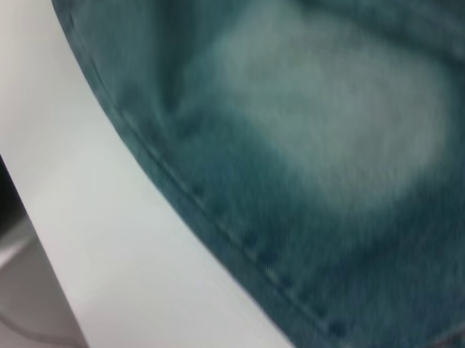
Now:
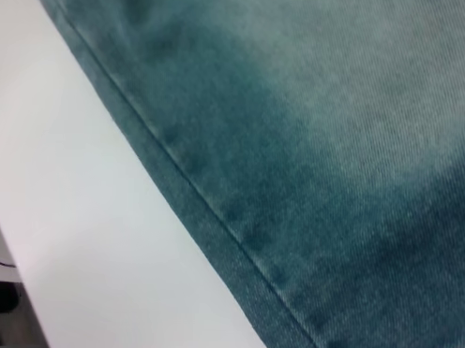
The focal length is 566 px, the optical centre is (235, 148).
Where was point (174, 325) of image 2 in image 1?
[200, 337]
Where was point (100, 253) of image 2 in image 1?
[140, 286]
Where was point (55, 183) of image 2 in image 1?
[103, 235]
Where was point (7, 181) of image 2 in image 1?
[63, 235]
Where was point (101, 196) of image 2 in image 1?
[141, 243]
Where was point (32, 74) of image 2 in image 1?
[85, 152]
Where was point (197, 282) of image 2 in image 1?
[217, 303]
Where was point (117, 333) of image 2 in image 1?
out of view
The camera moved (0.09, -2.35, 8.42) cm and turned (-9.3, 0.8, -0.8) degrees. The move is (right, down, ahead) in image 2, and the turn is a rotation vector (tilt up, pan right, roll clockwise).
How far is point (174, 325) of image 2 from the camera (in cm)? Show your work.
Same point in image 1: (200, 337)
Lens distortion: small
Without the rotation = (200, 337) rotated by (9.3, -0.8, 0.8) degrees = (192, 239)
Parallax in y = 239 - 325 = -86 px
Pixels from centre = 239 - 148 = 91 px
Depth = (focal length * move down - pixels from centre * move ahead) / parallax = (566 * (-2.35) - 91 * 8.42) / (-86) = (-1330.1 - 766.22) / (-86) = -2096.32 / (-86) = 24.4 cm
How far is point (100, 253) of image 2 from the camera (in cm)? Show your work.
Same point in image 1: (140, 286)
Lens distortion: small
Without the rotation = (140, 286) rotated by (9.3, -0.8, 0.8) degrees = (133, 190)
Parallax in y = 190 - 253 = -63 px
Pixels from centre = 190 - 148 = 42 px
Depth = (focal length * move down - pixels from centre * move ahead) / parallax = (566 * (-2.35) - 42 * 8.42) / (-63) = (-1330.1 - 353.64) / (-63) = -1683.74 / (-63) = 26.7 cm
